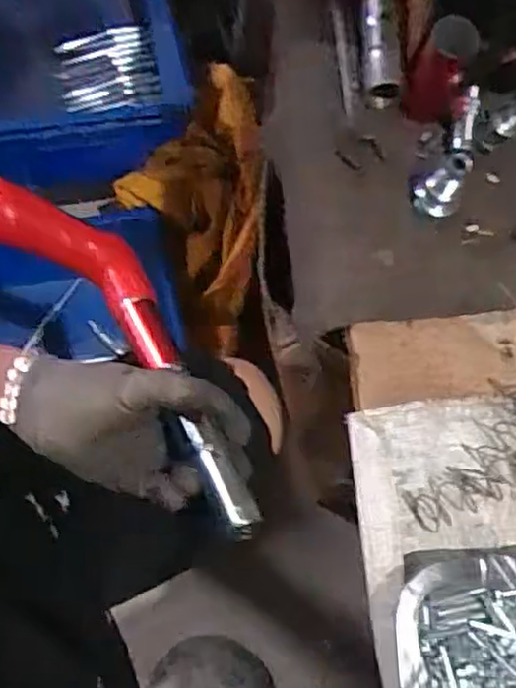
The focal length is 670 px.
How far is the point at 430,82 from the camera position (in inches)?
19.42

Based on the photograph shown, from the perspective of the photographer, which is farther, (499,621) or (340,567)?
(340,567)

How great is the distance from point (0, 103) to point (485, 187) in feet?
2.496

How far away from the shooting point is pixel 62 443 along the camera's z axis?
1.419ft

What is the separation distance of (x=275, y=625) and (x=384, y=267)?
0.648m

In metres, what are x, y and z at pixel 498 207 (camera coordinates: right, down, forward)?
(0.168, -0.090, 0.501)

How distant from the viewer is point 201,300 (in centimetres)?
93.7

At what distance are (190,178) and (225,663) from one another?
2.199 feet

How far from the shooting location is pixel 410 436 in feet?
1.399

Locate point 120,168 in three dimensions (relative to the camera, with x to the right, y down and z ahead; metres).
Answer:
(-0.184, -0.222, 0.931)

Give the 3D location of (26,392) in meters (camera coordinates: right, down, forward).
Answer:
(-0.155, 0.034, 0.439)

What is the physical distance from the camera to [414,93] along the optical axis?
0.500m

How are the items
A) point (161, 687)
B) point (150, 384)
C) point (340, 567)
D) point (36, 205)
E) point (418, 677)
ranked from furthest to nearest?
1. point (340, 567)
2. point (161, 687)
3. point (36, 205)
4. point (150, 384)
5. point (418, 677)

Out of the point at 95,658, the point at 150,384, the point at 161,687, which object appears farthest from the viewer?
the point at 161,687

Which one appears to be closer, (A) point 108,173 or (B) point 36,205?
(B) point 36,205

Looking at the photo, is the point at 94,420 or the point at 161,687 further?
the point at 161,687

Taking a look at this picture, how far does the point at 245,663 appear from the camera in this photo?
0.890m

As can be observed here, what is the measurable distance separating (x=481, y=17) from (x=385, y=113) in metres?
0.080

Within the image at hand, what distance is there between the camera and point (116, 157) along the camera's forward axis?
91.8 centimetres

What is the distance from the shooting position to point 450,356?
45.9cm

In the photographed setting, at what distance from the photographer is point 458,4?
1.499 feet

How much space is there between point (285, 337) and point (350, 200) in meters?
0.245

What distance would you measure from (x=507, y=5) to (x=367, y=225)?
146mm
